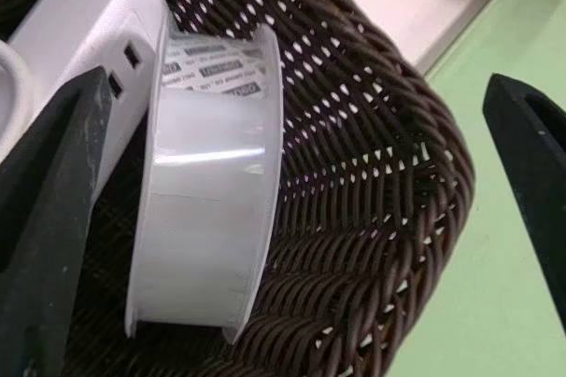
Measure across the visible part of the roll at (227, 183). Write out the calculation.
Actual span ≈ 3.8 cm
Edges: (143, 173), (278, 189)
Apparent span = √((278 - 143)² + (189 - 173)²) = 136 px
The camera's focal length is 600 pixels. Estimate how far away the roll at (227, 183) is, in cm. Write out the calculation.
Distance from the camera = focal length × actual span / apparent span = 600 × 3.8 / 136 = 16.8 cm
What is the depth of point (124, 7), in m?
0.209
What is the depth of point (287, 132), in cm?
25.0
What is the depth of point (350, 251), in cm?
20.9
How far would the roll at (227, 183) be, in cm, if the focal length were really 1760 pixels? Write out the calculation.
Distance from the camera = focal length × actual span / apparent span = 1760 × 3.8 / 136 = 49.2 cm
